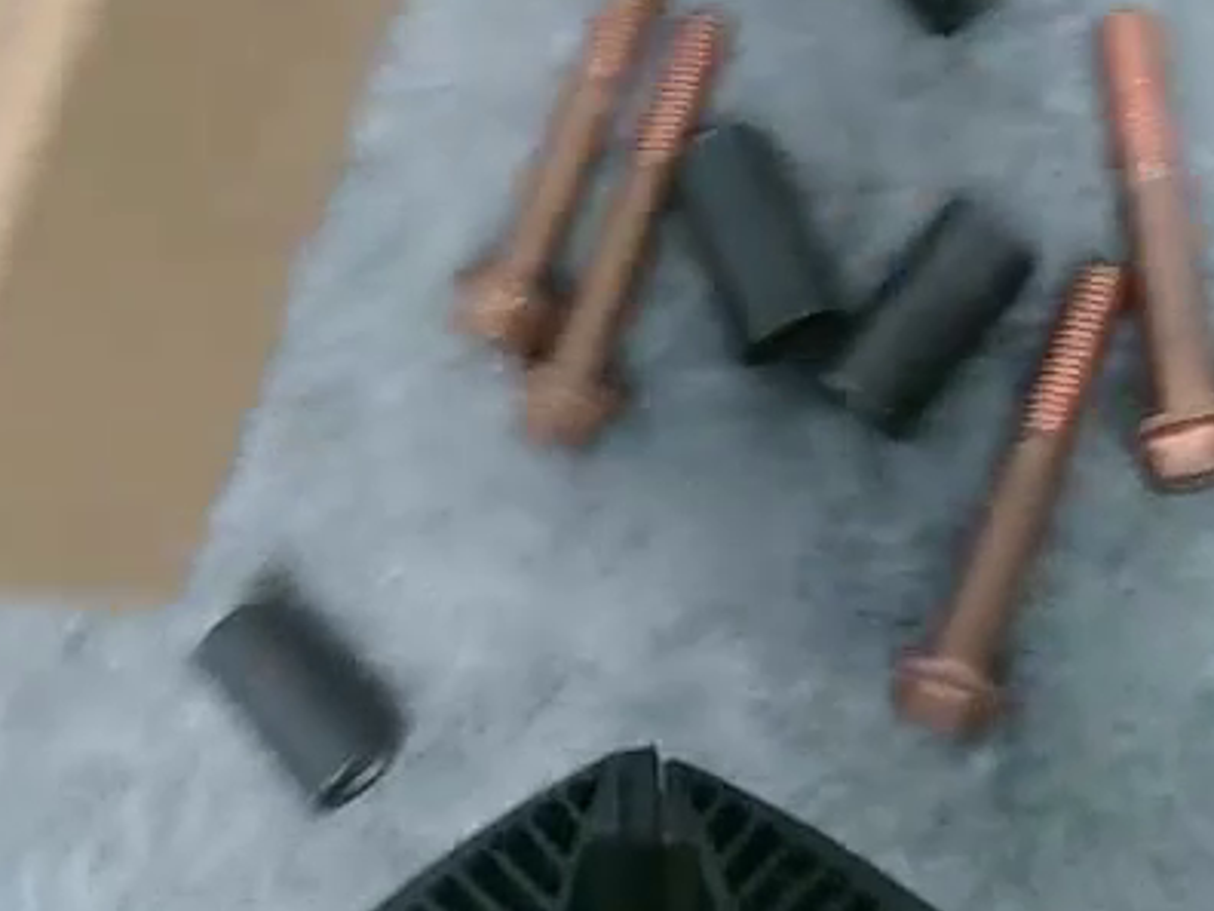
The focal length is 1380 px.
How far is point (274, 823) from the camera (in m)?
0.242
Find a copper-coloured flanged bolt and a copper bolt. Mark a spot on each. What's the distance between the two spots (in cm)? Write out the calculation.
Copper-coloured flanged bolt: pixel (1200, 434), depth ≈ 19.5 cm
Copper bolt: pixel (574, 394), depth ≈ 22.0 cm
Difference in the image plane ≈ 9.2 cm
Depth difference = 22.0 - 19.5 = 2.5 cm
Straight-line distance = √(difference in the image plane² + depth difference²) = √(9.2² + 2.5²) = 9.5 cm
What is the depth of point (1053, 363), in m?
0.208
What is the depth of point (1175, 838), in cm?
20.6
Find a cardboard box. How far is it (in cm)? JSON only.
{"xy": [68, 47], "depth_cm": 18.5}
